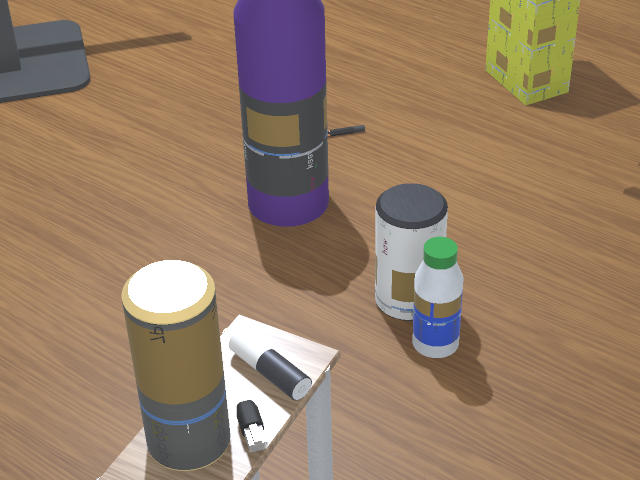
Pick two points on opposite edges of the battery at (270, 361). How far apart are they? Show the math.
Actual size ≈ 1.8 cm
Endpoints: (261, 374), (278, 353)
Size in the image = sqrt((278 - 261)^2 + (374 - 353)^2) = 27 px
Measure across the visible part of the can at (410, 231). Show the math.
Actual size ≈ 13.3 cm
Endpoints: (408, 320), (412, 183)
Size in the image = sqrt((412 - 408)^2 + (320 - 183)^2) = 137 px
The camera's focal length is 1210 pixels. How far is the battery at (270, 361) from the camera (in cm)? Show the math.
Depth = focal length * actual size / size in the image = 1210 * 1.8 / 27 = 80.7 cm
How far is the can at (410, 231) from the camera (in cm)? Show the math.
Depth = focal length * actual size / size in the image = 1210 * 13.3 / 137 = 117.5 cm
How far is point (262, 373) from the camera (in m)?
0.807
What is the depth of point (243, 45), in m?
1.162
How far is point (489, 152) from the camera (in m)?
1.378
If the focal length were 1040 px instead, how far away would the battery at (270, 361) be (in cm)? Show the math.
Depth = focal length * actual size / size in the image = 1040 * 1.8 / 27 = 69.3 cm
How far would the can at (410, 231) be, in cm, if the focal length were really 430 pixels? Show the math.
Depth = focal length * actual size / size in the image = 430 * 13.3 / 137 = 41.7 cm
